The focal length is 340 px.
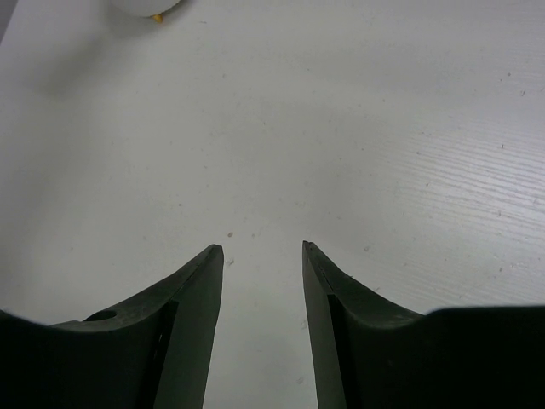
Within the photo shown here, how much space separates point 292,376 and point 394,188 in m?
0.18

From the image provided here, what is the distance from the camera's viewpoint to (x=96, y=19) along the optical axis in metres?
0.46

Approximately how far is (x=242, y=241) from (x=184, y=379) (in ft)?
0.79

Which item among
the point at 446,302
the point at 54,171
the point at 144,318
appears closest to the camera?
the point at 144,318

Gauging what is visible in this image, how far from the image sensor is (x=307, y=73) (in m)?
0.33

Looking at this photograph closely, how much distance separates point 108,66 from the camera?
437 millimetres

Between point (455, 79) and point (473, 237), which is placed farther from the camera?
point (455, 79)

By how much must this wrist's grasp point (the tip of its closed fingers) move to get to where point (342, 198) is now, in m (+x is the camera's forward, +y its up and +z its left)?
(0.145, 0.027, -0.065)

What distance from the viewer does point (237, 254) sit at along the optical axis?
322 mm

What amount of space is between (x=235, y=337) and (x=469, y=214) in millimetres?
224

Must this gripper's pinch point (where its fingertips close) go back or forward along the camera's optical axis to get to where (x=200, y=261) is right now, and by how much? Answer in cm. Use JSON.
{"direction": "back", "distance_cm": 3.1}

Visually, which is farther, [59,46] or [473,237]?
[59,46]

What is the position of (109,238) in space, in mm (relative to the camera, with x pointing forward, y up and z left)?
(386, -36, 190)

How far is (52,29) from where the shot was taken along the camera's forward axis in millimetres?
498

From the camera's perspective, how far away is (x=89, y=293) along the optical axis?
382 millimetres

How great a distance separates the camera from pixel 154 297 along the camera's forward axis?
8.6 cm

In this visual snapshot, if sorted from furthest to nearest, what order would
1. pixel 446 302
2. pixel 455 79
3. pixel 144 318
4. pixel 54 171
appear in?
pixel 54 171, pixel 455 79, pixel 446 302, pixel 144 318

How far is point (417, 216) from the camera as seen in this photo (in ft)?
0.88

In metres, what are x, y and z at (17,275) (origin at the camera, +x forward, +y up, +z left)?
(0.433, -0.089, 0.334)

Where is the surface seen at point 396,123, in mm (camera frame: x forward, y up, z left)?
(288, 71, -105)

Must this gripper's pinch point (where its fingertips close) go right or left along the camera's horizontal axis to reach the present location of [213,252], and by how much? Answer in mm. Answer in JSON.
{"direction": "left", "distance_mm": 19}

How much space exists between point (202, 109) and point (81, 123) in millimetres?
188

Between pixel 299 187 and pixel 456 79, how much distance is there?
6.26 inches

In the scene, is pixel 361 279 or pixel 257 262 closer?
pixel 361 279

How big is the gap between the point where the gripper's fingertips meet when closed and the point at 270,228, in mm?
165

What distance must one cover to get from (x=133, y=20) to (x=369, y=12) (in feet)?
1.00

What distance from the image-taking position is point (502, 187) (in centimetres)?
25.1
